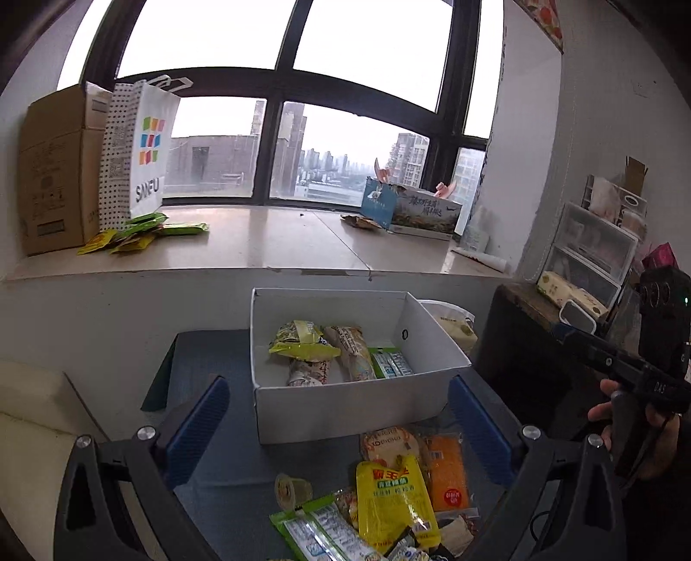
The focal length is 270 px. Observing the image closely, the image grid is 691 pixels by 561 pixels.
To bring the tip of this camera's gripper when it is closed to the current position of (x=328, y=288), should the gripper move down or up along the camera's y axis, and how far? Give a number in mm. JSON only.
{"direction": "up", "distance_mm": 55}

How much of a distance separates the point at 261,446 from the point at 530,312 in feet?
2.38

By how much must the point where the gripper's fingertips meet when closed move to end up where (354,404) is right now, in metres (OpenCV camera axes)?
(0.016, 0.089, 0.164)

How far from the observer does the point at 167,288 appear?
0.39 m

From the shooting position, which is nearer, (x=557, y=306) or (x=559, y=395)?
(x=557, y=306)

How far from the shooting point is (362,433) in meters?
0.34

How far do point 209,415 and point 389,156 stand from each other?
1.14 metres

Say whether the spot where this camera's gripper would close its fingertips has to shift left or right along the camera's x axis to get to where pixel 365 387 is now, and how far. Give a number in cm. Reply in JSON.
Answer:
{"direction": "right", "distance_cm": 2.8}

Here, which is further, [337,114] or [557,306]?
[337,114]

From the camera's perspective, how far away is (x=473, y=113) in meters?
0.84

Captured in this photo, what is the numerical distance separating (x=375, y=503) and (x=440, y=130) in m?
1.26

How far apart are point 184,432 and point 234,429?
291 mm

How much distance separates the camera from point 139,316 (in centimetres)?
39.4

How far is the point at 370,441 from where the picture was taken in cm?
32.3

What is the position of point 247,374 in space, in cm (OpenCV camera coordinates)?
(-15.2, 12.3, 40.1)

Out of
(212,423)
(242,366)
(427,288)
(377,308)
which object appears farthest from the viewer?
(427,288)

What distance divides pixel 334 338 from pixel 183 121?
2.933 ft

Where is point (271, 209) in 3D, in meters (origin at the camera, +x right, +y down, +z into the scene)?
(-0.235, -0.302, 0.841)

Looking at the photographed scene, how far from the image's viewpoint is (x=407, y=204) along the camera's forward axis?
0.82 metres

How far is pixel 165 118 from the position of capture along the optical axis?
537 mm

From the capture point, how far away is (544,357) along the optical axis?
3.265 feet

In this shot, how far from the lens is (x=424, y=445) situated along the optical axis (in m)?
0.33

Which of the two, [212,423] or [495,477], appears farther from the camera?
[212,423]

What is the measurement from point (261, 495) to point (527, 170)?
1.03 metres

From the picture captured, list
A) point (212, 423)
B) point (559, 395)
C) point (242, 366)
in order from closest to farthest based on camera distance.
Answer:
point (212, 423), point (242, 366), point (559, 395)

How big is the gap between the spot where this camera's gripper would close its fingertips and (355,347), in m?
0.29

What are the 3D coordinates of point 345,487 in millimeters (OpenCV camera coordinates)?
(6, 231, 266)
